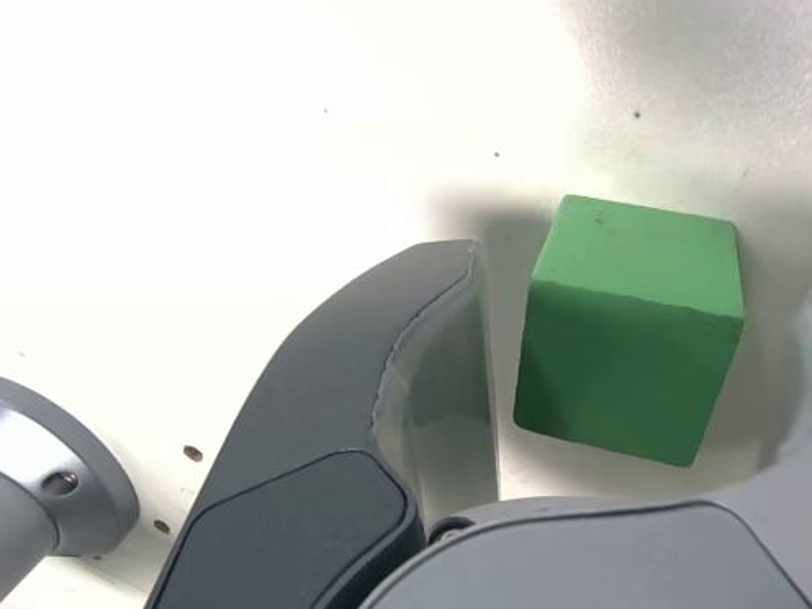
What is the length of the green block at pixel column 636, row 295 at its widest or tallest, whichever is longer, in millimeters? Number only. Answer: 55
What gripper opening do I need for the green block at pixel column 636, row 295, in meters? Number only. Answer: 0.04
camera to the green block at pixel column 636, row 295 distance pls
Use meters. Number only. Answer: 0.12
